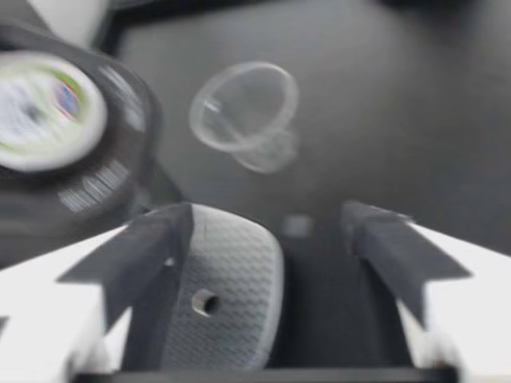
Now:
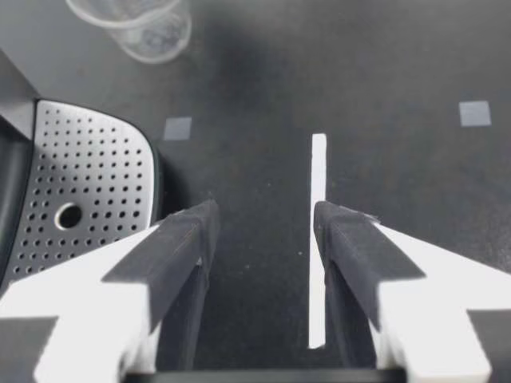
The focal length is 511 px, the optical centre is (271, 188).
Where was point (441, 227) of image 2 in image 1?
out of view
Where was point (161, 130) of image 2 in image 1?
[281, 227]
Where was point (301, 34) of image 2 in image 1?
[399, 141]
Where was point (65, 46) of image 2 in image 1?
[200, 156]
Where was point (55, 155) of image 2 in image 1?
[197, 251]
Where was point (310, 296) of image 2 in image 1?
out of view
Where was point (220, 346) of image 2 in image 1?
out of view
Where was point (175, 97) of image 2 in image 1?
[292, 198]
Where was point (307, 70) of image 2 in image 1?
[406, 173]
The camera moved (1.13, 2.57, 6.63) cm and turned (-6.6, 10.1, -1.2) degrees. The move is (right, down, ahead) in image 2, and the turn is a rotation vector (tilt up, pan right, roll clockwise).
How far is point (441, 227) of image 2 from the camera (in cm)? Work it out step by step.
Match in image 1: out of view, so can't triangulate
Depth ~ 31.9 cm
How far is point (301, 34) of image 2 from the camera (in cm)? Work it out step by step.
Match in image 1: (399, 141)
Lens distortion: small
Corrected for the turn = (399, 141) rotated by (6.6, -10.1, 1.2) degrees = (309, 85)
Disparity in y = 85 - 34 = 51 px
Pixels from centre = 85 - 188 = -103 px
Depth = (focal length * move down - pixels from centre * move ahead) / disparity = (511 * 2.57 - (-103) * 6.63) / 51 = (1313.27 - (-682.89)) / 51 = 1996.16 / 51 = 39.1 cm
